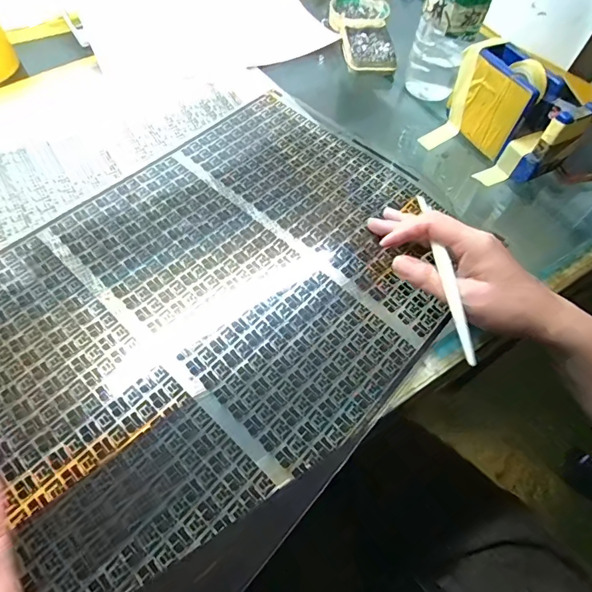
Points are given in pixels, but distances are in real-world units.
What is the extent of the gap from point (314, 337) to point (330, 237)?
9.8 centimetres

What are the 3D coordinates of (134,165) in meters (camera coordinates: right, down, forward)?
(-0.158, -0.129, 0.393)

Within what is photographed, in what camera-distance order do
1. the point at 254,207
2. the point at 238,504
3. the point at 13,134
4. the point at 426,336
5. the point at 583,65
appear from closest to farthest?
the point at 238,504 → the point at 426,336 → the point at 254,207 → the point at 13,134 → the point at 583,65

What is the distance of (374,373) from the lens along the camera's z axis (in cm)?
30.0

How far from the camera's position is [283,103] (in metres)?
0.448

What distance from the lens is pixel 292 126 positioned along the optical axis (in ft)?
1.414

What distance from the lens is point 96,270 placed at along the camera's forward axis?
0.328 meters

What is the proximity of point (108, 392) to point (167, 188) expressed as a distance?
19.4 cm

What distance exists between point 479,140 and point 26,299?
0.458 metres

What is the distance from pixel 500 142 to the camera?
40.6cm

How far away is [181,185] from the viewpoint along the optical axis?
1.246ft

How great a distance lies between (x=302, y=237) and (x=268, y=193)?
6.0 centimetres

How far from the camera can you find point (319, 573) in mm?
402

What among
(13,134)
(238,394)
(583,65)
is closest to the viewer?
(238,394)

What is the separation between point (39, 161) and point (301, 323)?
305 mm

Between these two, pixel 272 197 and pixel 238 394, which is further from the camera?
pixel 272 197

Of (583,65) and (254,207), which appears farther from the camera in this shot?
(583,65)

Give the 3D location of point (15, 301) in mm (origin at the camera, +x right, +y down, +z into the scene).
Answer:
(-214, 4, 311)

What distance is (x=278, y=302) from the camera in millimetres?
319

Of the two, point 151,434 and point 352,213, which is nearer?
point 151,434

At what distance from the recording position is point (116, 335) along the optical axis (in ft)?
0.986

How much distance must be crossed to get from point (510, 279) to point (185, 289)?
0.244m

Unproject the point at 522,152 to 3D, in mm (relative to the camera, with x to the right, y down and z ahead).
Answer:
(227, -144, 393)
